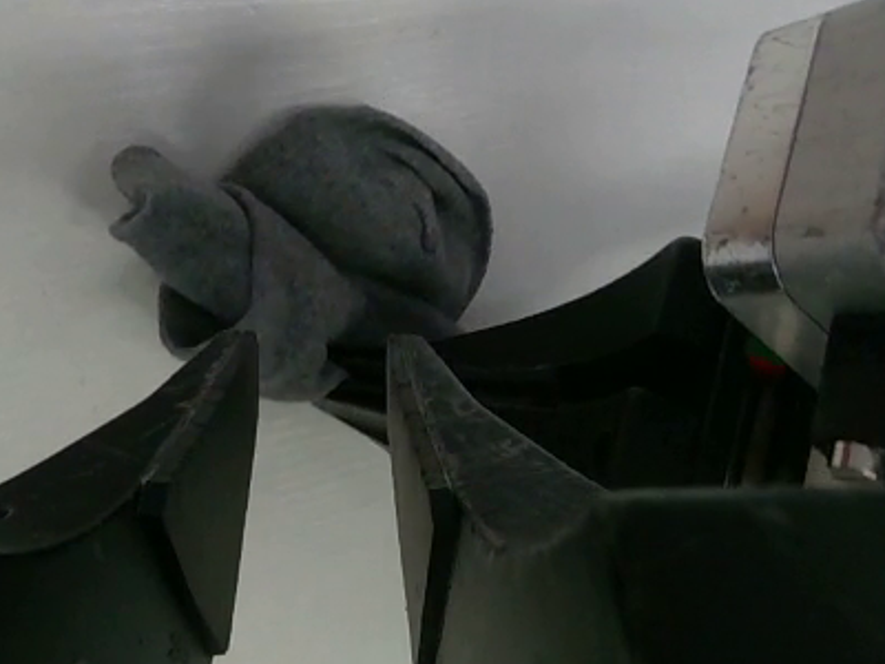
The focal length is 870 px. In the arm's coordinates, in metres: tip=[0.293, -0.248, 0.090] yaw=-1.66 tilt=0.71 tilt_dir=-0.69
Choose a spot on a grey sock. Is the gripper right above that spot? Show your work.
Grey sock: at (344, 231)
Going straight down, the gripper lands at: (219, 255)
Error right in the image ≈ 0.034 m
Error up in the image ≈ 0.000 m
Image right, in the arm's axes = (cos(yaw), sin(yaw)) = (cos(-1.66), sin(-1.66)) = (-0.089, -0.996)
Image up, in the arm's axes = (-sin(yaw), cos(yaw)) = (0.996, -0.089)
Move = error right × image right + error up × image up = 0.034 × (-0.089, -0.996) + 0.000 × (0.996, -0.089) = (-0.003, -0.034) m
New position = tip + move = (0.293, -0.248) + (-0.003, -0.034) = (0.290, -0.282) m
Distance to move = √((-0.003)² + (-0.034)²) = 0.034 m
Lined up (within 0.02 m)? 0.034 ≥ 0.02, so no
